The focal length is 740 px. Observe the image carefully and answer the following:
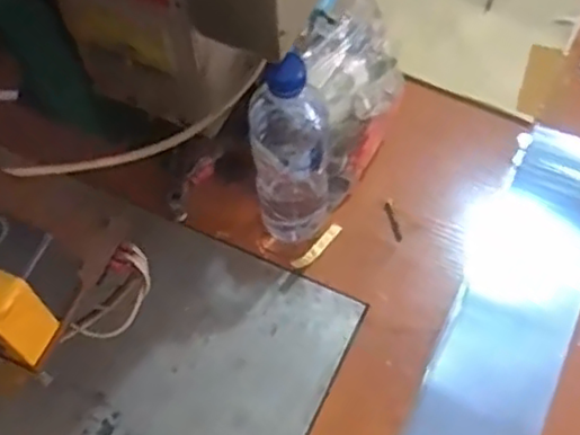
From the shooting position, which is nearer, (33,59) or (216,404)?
(216,404)

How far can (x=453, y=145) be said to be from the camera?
2.605 ft

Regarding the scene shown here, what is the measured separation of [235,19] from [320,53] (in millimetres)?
155

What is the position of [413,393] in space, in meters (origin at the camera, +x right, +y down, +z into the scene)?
(0.112, 0.159, 0.670)

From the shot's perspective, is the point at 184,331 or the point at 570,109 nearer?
the point at 184,331

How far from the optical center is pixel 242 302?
0.718m

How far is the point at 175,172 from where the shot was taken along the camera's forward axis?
698 mm

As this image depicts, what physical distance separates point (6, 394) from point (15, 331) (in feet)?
0.868

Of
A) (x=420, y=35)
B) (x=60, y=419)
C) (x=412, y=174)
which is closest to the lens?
(x=60, y=419)

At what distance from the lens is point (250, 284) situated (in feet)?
2.376

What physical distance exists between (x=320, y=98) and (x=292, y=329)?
22.0cm

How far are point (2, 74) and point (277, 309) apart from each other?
43.3 cm

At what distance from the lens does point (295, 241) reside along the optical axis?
0.742 meters

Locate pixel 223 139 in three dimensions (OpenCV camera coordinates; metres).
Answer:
(-0.064, -0.075, 0.711)

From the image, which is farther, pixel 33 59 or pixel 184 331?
pixel 33 59

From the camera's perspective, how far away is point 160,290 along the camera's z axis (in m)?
0.717

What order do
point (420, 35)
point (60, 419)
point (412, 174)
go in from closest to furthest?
point (60, 419), point (412, 174), point (420, 35)

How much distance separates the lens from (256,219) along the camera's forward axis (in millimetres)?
732

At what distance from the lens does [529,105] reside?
2.708 feet

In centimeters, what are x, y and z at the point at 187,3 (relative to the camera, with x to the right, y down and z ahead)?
(-7.5, -15.6, 54.1)

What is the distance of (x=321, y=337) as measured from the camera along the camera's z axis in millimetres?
699

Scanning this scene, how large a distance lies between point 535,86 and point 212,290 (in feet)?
1.417

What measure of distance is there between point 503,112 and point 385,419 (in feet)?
1.197
